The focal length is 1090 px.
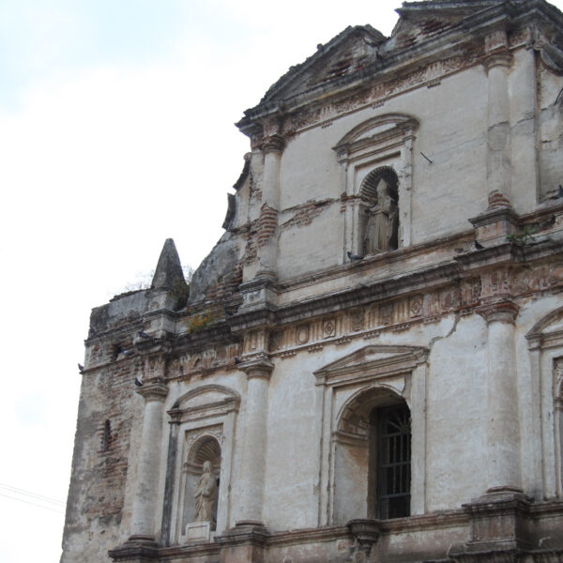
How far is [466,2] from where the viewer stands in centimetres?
1512

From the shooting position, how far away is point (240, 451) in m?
15.2

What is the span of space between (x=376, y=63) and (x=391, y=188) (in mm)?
1867

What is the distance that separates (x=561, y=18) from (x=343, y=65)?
3.50m

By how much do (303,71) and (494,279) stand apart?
18.3ft

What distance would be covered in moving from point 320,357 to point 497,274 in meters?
2.89

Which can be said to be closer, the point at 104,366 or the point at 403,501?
the point at 403,501

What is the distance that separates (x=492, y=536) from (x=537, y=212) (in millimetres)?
3959

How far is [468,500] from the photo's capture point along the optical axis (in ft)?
41.0

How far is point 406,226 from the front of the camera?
1465cm

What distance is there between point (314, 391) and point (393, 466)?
1.45m

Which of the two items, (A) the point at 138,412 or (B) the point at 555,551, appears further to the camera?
(A) the point at 138,412

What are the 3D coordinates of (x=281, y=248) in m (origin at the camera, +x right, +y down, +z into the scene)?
(-0.01, -0.50, 16.23)

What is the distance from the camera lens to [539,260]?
42.3 ft

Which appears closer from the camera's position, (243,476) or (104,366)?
(243,476)

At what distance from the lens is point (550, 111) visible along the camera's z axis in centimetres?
1388

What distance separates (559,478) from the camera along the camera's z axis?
11914mm

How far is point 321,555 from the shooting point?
13.6m

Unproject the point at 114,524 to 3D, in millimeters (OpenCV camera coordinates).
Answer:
(-2586, 3766, 16953)

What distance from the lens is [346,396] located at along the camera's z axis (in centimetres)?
1434

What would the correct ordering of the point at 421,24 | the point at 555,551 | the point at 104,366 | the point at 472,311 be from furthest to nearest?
the point at 104,366 → the point at 421,24 → the point at 472,311 → the point at 555,551

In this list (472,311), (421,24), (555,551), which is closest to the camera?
(555,551)

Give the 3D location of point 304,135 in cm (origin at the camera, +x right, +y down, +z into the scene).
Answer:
(35, -224, 1675)
